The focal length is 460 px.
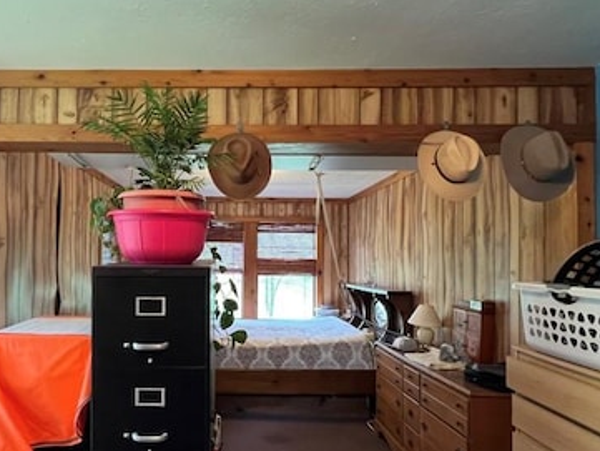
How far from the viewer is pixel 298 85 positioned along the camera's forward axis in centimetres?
237

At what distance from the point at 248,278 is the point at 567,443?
6106 millimetres

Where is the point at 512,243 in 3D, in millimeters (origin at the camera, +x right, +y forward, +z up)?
(1244, 3080, -122)

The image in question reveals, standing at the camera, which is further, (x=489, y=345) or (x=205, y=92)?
(x=489, y=345)

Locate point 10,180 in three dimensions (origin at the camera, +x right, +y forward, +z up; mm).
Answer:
(-1877, 2711, 295)

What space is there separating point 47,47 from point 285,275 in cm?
619

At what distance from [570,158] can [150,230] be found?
1911 millimetres

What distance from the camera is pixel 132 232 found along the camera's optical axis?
1.44 m

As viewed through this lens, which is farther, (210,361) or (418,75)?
(418,75)

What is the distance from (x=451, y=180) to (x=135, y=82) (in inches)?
61.7

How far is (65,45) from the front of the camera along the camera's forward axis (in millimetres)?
1928

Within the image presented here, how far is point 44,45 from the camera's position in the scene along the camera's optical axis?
191 cm

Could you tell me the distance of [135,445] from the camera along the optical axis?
1384 millimetres

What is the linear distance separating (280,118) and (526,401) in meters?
1.68

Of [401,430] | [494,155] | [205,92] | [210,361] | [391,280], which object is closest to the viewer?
[210,361]

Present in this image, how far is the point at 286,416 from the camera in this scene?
4326 mm

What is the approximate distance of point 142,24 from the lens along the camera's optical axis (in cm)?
180

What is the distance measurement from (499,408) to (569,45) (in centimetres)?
176

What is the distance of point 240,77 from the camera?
2306 mm

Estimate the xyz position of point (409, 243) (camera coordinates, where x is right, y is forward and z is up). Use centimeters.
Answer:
(107, 504, -20)

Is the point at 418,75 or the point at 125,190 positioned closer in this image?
the point at 125,190

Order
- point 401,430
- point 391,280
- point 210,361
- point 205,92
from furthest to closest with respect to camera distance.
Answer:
point 391,280, point 401,430, point 205,92, point 210,361

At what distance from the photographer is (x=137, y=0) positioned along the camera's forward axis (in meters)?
1.63
